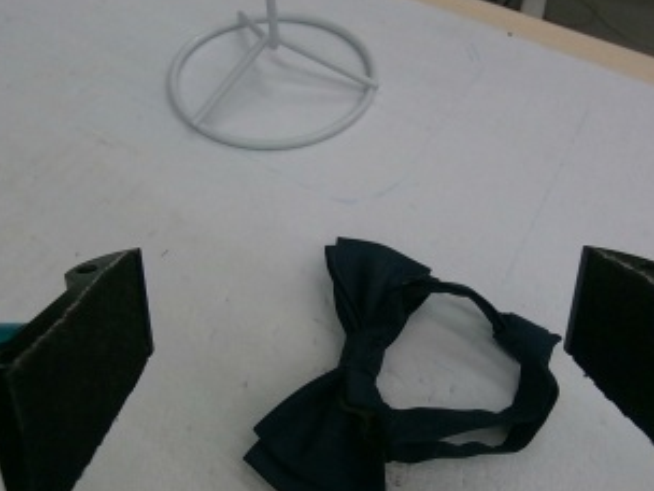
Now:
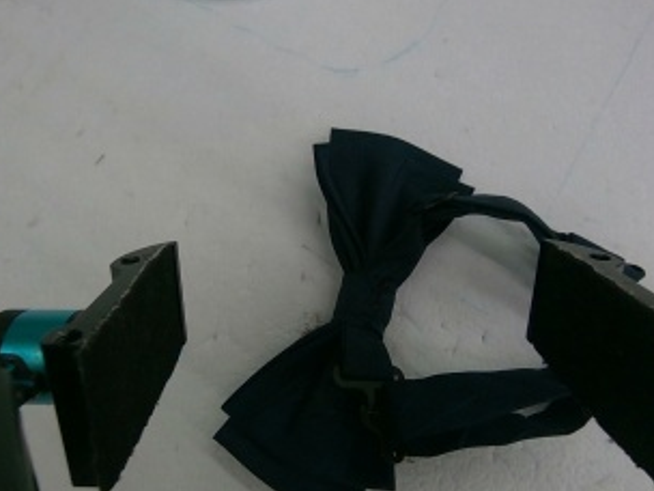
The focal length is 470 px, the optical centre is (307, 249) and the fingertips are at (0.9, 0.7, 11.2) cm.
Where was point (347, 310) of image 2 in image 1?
[349, 358]
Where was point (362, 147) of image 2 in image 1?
[359, 249]
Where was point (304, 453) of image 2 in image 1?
[315, 469]
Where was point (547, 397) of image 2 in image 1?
[500, 422]
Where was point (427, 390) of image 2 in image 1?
[409, 415]
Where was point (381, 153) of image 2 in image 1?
[373, 253]
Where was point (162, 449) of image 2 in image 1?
[198, 471]
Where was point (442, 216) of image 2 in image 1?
[416, 292]
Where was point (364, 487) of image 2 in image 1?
out of view
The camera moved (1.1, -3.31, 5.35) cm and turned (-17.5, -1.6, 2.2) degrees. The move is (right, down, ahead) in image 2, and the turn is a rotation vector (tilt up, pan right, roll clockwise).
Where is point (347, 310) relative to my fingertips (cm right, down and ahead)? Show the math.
Match in image 1: (349, 358)
Lens distortion: small
Corrected for the turn = (349, 358) rotated by (17.5, 1.6, -2.2) degrees = (363, 211)
Shift in y = 211 − 310 = -99 px
Pixels from centre = 211 − 249 = -38 px
Depth = (focal length × move down − pixels from centre × move ahead) / shift = (470 × (-3.31) − (-38) × 5.35) / (-99) = (-1555.7 − (-203.3)) / (-99) = -1352.4 / (-99) = 13.7 cm
Right of the camera = (x − centre x) × depth / focal length = (347 − 307) × 13.7 / 470 = 1.2 cm
Down from the camera = (y − centre y) × depth / focal length = (310 − 249) × 13.7 / 470 = 1.8 cm
From the fingertips = (right, down, depth) − fingertips = (1.2, 1.8, 13.7) − (0.9, 0.7, 11.2) = (0.3, 1.1, 2.5) cm
Between the fingers? no
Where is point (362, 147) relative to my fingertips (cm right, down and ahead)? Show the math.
Match in image 1: (359, 249)
Lens distortion: small
Corrected for the turn = (359, 249) rotated by (17.5, 1.6, -2.2) degrees = (372, 98)
Shift in y = 98 − 147 = -49 px
Pixels from centre = 98 − 249 = -151 px
Depth = (focal length × move down − pixels from centre × move ahead) / shift = (470 × (-3.31) − (-151) × 5.35) / (-49) = (-1555.7 − (-807.85)) / (-49) = -747.85 / (-49) = 15.3 cm
Right of the camera = (x − centre x) × depth / focal length = (362 − 307) × 15.3 / 470 = 1.8 cm
Down from the camera = (y − centre y) × depth / focal length = (147 − 249) × 15.3 / 470 = -3.3 cm
From the fingertips = (right, down, depth) − fingertips = (1.8, -3.3, 15.3) − (0.9, 0.7, 11.2) = (0.9, -4.0, 4.1) cm
Between the fingers? no
